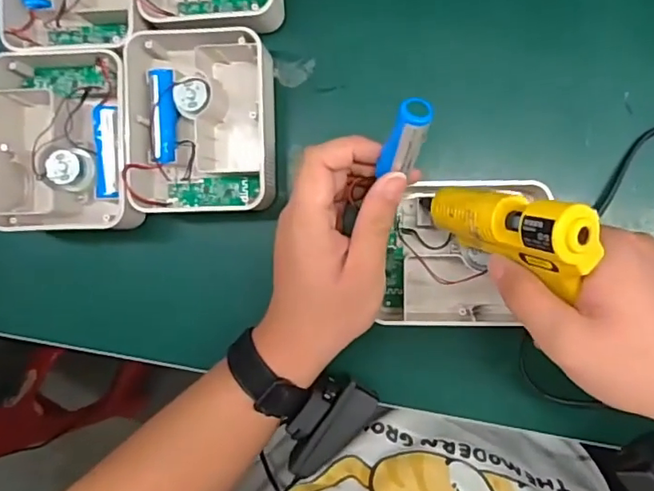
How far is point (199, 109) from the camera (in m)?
0.377
